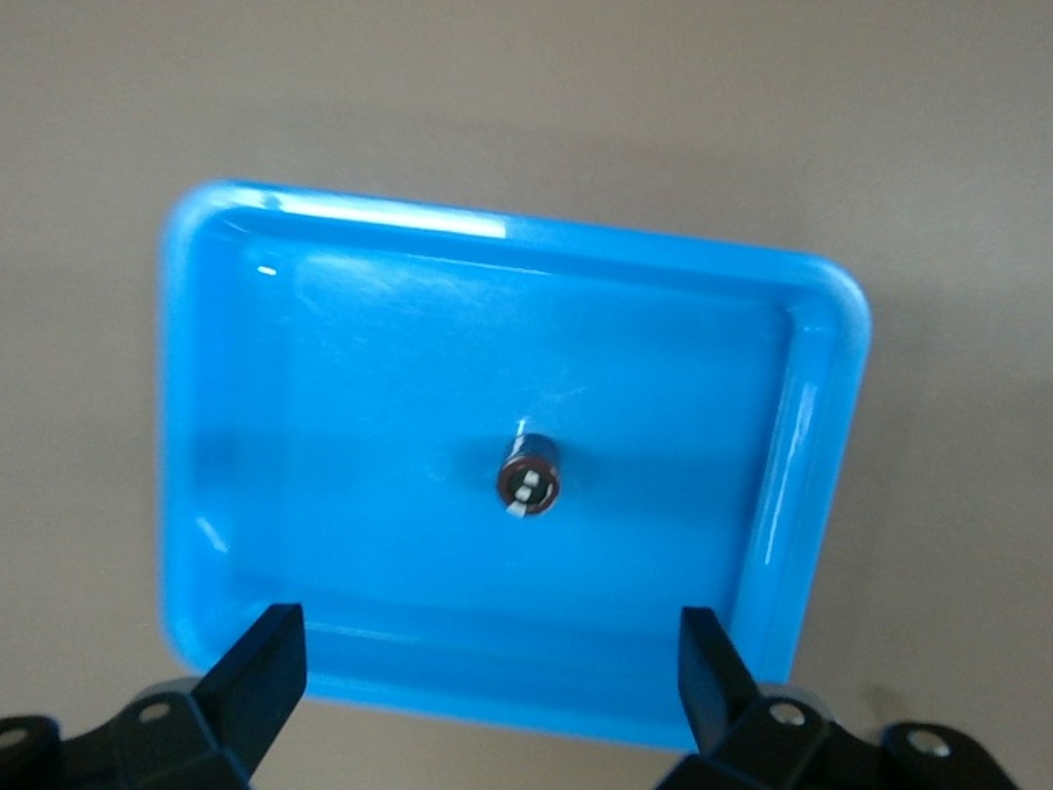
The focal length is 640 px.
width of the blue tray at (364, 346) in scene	331mm
